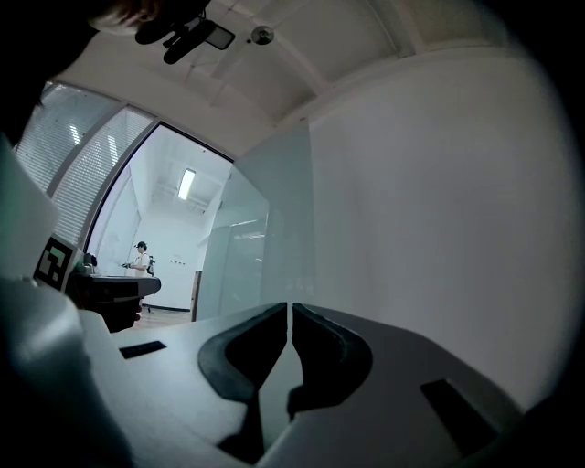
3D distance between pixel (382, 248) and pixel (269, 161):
90cm
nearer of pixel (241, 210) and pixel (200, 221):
pixel (241, 210)
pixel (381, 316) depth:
39cm
